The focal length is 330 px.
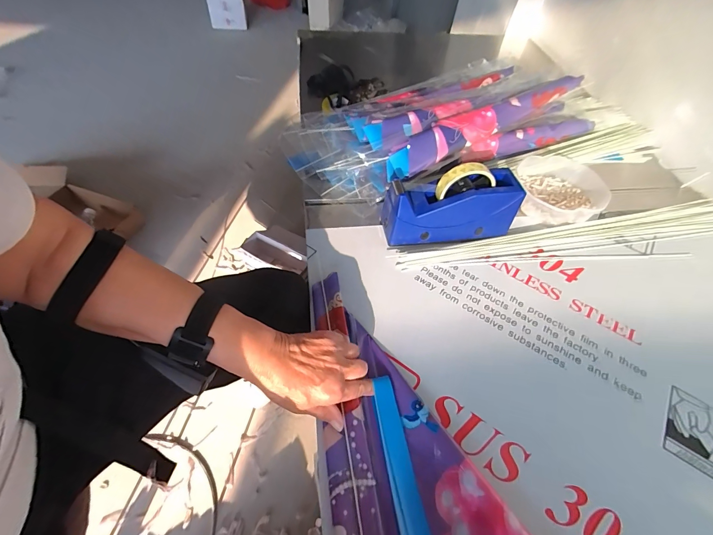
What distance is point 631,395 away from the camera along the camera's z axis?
1.344 ft

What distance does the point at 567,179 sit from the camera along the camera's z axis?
63.3cm

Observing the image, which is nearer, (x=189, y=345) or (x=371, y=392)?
(x=189, y=345)

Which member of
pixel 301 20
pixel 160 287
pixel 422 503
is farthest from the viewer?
pixel 301 20

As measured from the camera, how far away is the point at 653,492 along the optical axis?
0.350 metres

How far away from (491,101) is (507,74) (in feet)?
0.816

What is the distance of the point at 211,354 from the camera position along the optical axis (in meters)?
0.312

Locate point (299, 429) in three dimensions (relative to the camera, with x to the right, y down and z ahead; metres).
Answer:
(-0.133, 0.380, 0.773)

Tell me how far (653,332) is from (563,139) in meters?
0.439

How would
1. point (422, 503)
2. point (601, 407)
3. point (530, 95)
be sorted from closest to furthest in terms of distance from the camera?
point (422, 503) < point (601, 407) < point (530, 95)

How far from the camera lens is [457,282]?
1.642 feet

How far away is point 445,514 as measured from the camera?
32.8cm

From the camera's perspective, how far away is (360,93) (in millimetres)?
775

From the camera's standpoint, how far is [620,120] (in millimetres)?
775

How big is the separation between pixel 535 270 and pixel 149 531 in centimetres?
87.0

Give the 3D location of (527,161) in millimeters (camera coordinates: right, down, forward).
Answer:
(339, -211, 654)

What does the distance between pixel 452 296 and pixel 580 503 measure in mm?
265

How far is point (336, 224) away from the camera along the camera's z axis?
1.852 ft

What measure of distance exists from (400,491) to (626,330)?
38.3 cm

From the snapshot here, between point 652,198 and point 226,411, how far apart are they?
3.337ft

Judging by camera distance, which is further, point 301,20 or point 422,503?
point 301,20

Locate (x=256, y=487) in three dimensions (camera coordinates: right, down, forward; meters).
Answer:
(-0.213, 0.470, 0.706)

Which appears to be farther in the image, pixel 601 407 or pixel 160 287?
pixel 601 407
